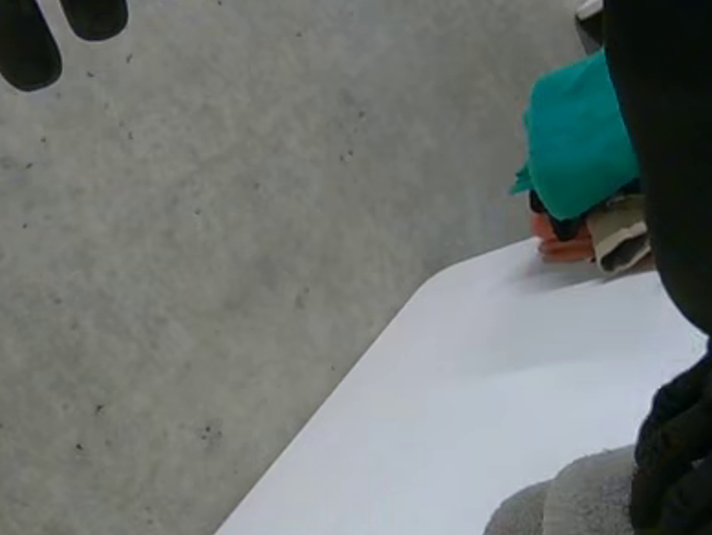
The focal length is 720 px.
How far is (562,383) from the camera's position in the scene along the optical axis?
56.9 cm

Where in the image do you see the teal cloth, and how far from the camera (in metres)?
(575,143), 0.647 metres

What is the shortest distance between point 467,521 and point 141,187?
1.534 feet

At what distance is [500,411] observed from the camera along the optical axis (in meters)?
0.59

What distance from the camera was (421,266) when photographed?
1.05 m

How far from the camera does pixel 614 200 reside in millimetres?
673

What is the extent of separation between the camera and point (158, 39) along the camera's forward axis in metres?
0.81

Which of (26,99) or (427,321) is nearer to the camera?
(26,99)

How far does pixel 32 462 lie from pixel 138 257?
8.72 inches

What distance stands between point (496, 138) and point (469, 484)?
2.895ft

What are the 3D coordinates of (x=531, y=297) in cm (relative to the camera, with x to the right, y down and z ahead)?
(18.0, 3.1, 75.2)

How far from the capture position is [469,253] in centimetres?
113.7

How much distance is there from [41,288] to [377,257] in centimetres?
46.8

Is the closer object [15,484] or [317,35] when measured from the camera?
[15,484]

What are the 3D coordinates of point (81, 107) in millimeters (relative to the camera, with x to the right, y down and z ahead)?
(-282, -165, 717)

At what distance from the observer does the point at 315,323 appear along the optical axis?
86.9 cm

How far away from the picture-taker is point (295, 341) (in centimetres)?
83.7

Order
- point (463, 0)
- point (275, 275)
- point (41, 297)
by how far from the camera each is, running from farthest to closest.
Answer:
point (463, 0)
point (275, 275)
point (41, 297)
